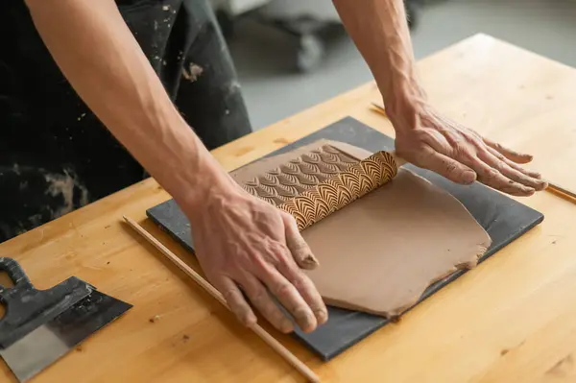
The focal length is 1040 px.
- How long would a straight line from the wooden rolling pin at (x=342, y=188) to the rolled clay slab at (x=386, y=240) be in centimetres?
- 8.0 centimetres
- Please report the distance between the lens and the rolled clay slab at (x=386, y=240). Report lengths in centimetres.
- 110.0 centimetres
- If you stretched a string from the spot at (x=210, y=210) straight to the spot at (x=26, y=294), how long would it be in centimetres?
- 21.4 centimetres
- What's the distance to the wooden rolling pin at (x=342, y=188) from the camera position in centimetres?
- 113.8 centimetres
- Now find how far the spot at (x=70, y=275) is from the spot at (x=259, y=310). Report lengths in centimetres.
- 23.4 centimetres
